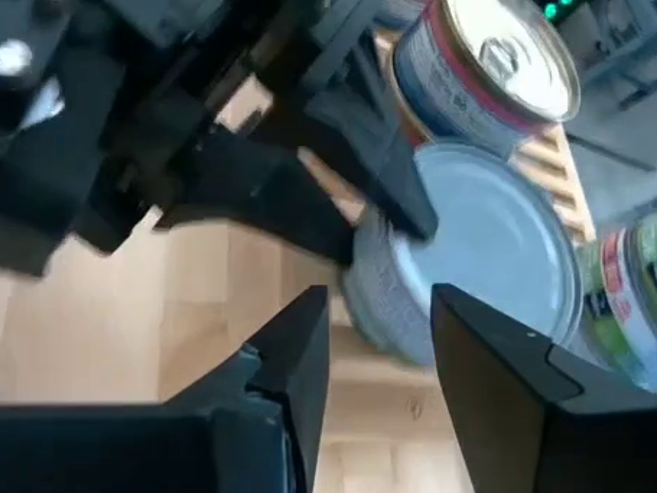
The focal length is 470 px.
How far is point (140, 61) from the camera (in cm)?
12.2
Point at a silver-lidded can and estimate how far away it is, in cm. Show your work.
Pixel: (485, 74)
Edges: (432, 1), (532, 134)
Apparent size = √((532 − 432)² + (134 − 1)²) = 166 px
True size ≈ 7.4 cm
Depth = focal length × true size ÷ apparent size = 470 × 7.4 ÷ 166 = 21.0 cm
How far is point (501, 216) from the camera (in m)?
0.187
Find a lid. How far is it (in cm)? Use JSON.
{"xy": [498, 252], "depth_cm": 17.9}
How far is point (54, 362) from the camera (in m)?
0.291
